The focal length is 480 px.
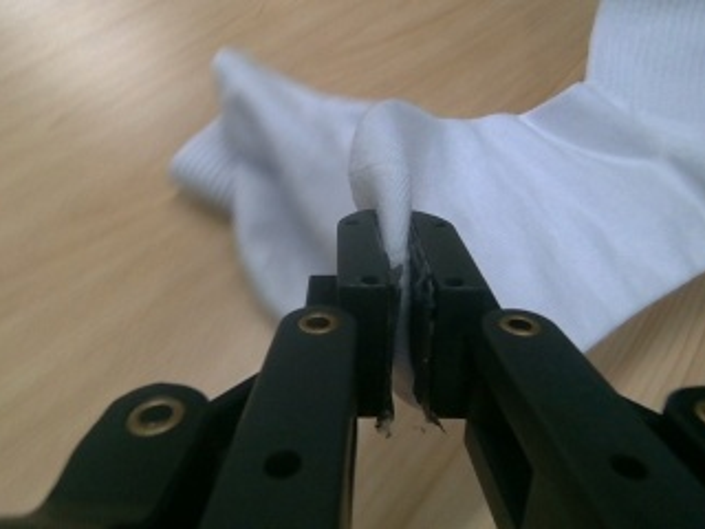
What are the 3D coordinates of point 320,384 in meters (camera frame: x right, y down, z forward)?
(-0.004, 0.016, 0.064)

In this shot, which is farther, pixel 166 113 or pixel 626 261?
pixel 166 113

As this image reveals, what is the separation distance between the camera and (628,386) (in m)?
0.181

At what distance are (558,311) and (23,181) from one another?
23.0cm

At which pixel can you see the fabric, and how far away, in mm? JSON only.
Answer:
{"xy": [595, 199], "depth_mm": 162}

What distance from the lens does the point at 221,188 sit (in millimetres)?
204

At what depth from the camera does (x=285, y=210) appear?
0.189 metres

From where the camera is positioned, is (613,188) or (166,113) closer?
(613,188)

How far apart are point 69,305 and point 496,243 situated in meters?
0.165

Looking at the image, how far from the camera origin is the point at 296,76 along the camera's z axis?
25.2 cm

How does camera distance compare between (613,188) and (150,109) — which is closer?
(613,188)

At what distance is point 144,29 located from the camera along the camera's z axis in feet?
0.874

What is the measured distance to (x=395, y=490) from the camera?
0.164 metres

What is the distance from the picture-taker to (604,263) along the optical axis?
14.4 centimetres

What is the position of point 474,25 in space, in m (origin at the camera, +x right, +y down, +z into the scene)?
(0.071, -0.138, 0.274)

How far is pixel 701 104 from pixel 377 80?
5.71 inches

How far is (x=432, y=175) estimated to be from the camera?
156 mm

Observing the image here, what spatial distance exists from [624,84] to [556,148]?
48 millimetres
